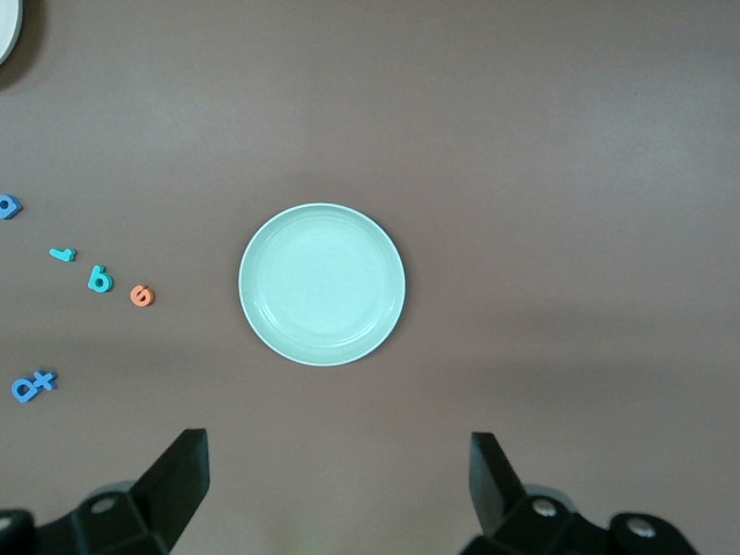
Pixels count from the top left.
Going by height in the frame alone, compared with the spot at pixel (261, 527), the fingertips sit higher.
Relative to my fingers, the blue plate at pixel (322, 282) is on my left.
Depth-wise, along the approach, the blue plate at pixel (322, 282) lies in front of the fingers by 0.392 meters.
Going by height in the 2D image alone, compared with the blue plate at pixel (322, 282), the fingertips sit lower.
